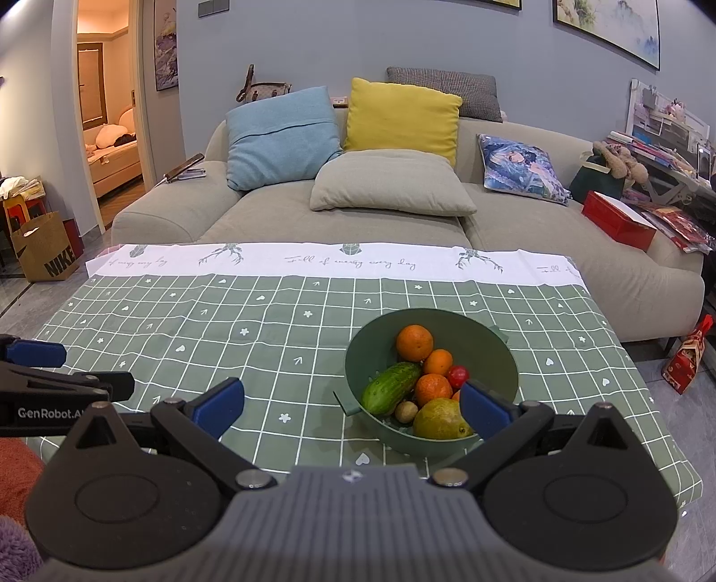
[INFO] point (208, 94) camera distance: 1321 mm
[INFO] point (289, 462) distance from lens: 332 mm
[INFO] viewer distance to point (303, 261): 690 mm
